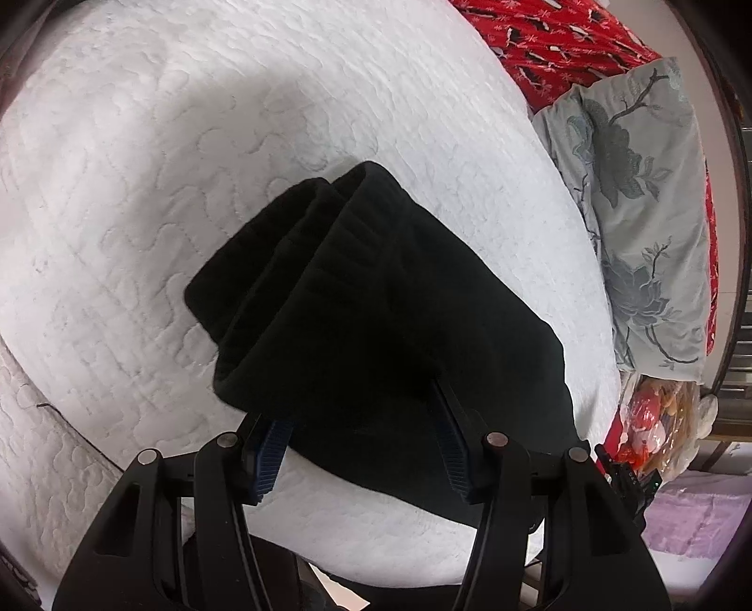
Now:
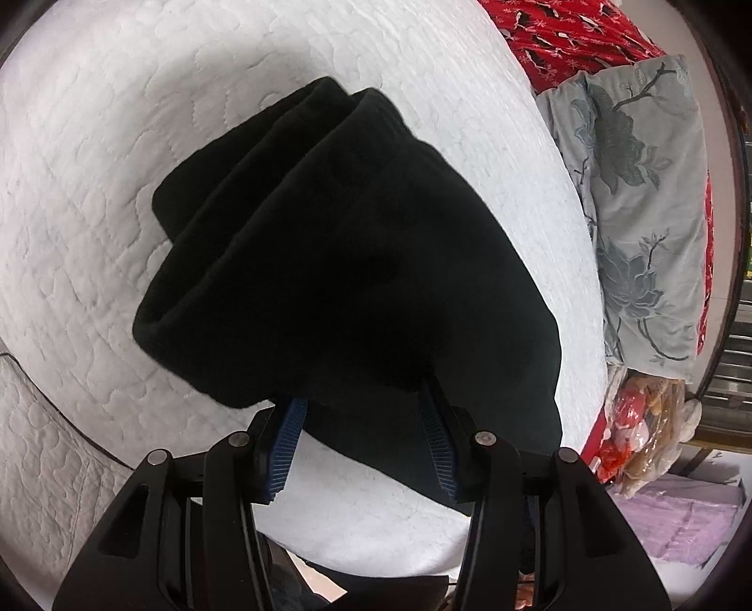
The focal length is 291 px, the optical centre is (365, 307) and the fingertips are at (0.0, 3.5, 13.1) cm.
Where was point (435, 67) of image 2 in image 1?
[429, 115]
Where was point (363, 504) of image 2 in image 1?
[381, 524]
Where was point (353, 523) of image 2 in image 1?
[372, 541]
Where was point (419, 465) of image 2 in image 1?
[432, 484]
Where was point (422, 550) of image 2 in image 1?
[438, 562]
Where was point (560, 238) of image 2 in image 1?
[561, 263]
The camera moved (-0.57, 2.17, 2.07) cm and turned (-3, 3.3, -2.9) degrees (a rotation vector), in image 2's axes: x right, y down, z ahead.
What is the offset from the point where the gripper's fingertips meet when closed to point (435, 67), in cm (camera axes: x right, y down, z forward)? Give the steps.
Same point in image 1: (429, 115)
Lens distortion: too large to triangulate
Estimated depth ≈ 14.1 cm
Right of the camera ≈ 4.7 cm
Down from the camera ≈ -16.1 cm
Offset = (right, down, depth) − fingertips = (4.7, -16.1, 14.1) − (0.0, 3.5, 13.1) = (4.7, -19.6, 1.0) cm
Between the fingers? no
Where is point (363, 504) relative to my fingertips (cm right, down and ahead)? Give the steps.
Same point in image 1: (381, 524)
Lens distortion: too large to triangulate
Estimated depth ≈ 14.6 cm
Right of the camera ≈ -0.1 cm
Down from the camera ≈ 11.9 cm
Offset = (right, down, depth) − fingertips = (-0.1, 11.9, 14.6) − (0.0, 3.5, 13.1) = (-0.1, 8.4, 1.5) cm
Between the fingers? no
